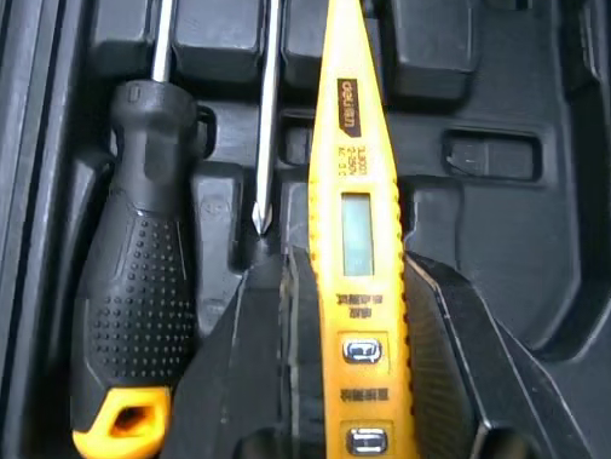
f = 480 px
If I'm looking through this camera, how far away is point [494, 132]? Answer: 0.130 m
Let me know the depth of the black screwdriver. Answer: 0.104 m
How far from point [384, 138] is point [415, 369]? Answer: 0.048 m
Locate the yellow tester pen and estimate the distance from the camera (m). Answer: [356, 223], 0.093 m
